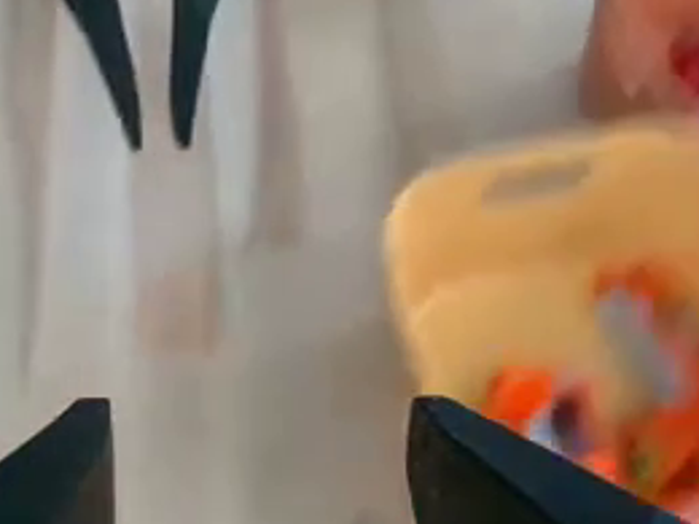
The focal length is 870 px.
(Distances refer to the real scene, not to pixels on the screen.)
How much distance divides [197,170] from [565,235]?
0.176 metres

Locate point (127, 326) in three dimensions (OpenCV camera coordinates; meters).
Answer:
(-0.101, 0.029, 0.388)

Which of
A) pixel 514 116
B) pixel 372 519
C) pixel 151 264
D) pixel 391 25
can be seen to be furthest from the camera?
pixel 391 25

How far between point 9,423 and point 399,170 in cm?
22.3

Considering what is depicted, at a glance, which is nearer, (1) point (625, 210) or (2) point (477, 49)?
(1) point (625, 210)

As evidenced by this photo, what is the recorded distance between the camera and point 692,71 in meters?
0.486

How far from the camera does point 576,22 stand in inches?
20.14

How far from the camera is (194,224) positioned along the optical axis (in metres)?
0.421

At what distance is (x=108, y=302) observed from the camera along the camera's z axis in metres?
0.394

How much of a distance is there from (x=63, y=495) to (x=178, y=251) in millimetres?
344

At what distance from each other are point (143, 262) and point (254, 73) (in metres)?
0.131

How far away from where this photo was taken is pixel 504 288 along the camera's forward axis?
409 millimetres

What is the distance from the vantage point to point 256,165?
0.444m

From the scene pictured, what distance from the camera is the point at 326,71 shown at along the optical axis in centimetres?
48.1

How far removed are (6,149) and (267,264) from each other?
0.154 metres

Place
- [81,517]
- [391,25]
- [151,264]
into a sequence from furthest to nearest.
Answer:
[391,25]
[151,264]
[81,517]

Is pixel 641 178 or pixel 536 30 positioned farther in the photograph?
pixel 536 30

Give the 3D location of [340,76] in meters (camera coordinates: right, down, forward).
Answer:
(-0.007, -0.099, 0.479)

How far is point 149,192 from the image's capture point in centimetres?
42.9

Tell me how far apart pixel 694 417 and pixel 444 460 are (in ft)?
0.966

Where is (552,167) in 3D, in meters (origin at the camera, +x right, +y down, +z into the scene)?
(0.077, -0.037, 0.364)

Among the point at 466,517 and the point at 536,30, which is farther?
the point at 536,30

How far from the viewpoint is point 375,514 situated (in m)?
0.353
